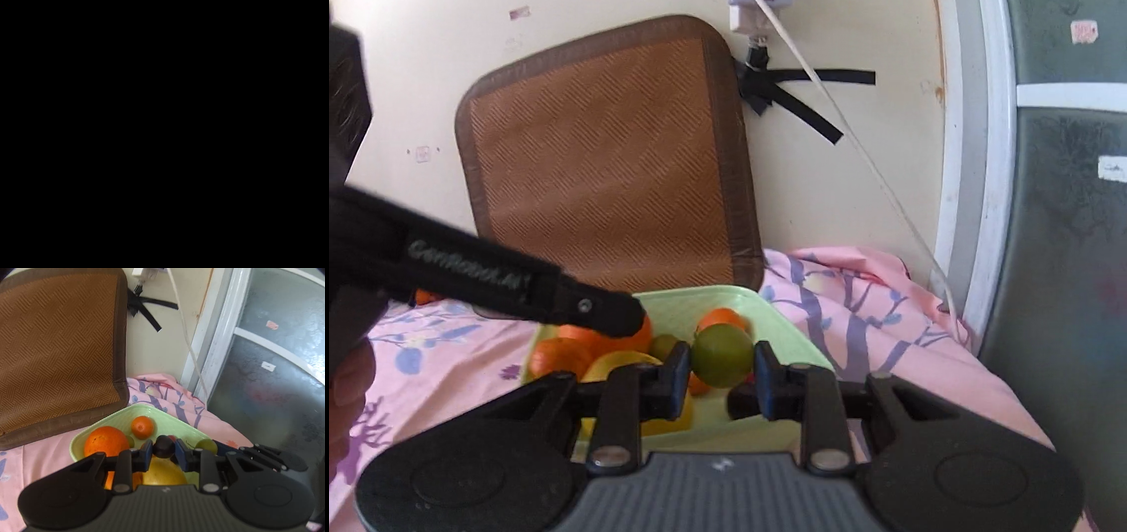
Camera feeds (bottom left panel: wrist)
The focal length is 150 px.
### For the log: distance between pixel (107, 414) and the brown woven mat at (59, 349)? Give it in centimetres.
17.6

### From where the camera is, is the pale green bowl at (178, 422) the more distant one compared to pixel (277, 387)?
no

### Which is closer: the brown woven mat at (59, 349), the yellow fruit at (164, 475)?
yellow fruit

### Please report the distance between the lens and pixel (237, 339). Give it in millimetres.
387

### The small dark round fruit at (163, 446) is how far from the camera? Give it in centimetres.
14.2

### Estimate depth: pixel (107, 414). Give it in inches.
12.2

